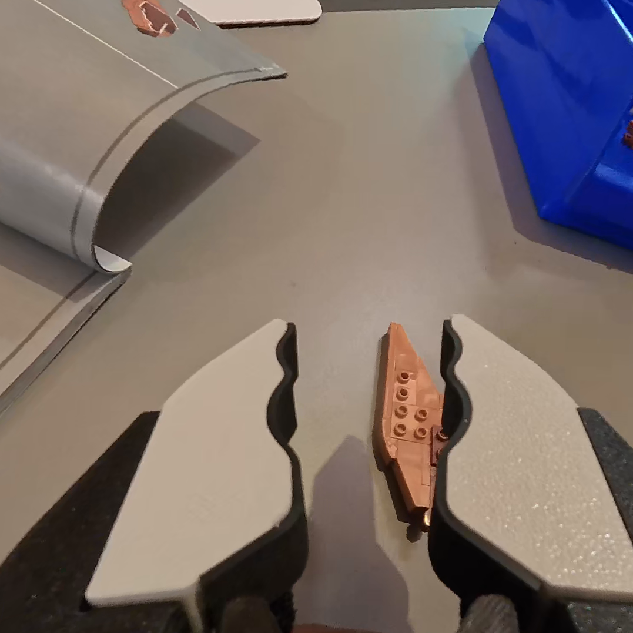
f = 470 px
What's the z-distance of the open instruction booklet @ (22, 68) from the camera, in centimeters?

15.5 cm.

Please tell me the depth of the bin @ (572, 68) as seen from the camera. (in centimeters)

30.1 cm.

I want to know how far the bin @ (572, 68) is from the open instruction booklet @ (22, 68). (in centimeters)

30.2 cm.

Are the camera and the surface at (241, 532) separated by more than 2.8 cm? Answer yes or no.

Yes.

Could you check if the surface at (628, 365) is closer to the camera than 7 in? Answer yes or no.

No.

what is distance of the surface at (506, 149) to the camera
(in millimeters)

359 mm.

